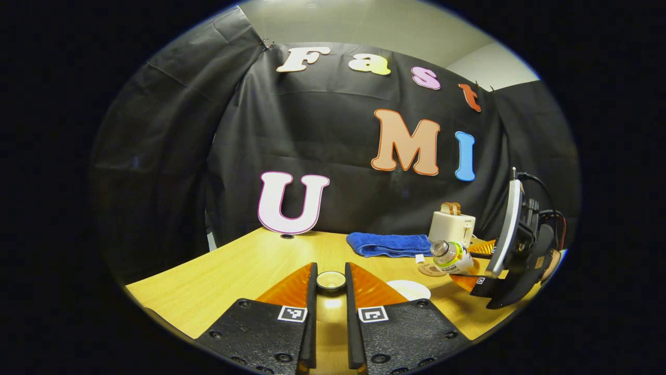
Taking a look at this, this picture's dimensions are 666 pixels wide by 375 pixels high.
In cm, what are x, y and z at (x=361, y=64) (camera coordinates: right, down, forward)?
(16.1, -76.6, 64.8)

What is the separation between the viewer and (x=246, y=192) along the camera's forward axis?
2.062ft

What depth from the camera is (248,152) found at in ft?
2.092

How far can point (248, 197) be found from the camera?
0.636 meters

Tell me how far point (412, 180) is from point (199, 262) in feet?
2.553

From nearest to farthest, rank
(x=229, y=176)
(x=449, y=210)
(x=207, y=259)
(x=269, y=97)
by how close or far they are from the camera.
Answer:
1. (x=207, y=259)
2. (x=449, y=210)
3. (x=229, y=176)
4. (x=269, y=97)

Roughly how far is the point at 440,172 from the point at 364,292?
749mm

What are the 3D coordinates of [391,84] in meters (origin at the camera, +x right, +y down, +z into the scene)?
(0.307, -0.614, 0.652)

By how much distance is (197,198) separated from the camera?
19.65 inches

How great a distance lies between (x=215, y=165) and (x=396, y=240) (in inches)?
30.08

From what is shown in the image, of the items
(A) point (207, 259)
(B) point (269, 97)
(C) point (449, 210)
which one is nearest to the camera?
(A) point (207, 259)

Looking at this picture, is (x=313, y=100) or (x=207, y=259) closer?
(x=207, y=259)

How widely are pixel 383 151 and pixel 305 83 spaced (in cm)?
54.2

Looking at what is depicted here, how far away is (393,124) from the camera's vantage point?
640 mm

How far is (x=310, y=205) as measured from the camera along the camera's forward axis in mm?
659

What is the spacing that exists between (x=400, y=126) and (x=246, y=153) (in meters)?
0.683

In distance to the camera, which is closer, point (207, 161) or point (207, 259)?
point (207, 259)

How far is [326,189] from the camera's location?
68.7 centimetres

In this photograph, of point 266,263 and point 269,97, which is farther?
point 269,97

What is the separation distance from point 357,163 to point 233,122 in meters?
0.578

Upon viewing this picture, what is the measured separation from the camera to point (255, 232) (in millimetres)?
552

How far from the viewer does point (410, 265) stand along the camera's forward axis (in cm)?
37.8

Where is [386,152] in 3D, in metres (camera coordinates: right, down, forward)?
(0.229, -0.175, 0.647)
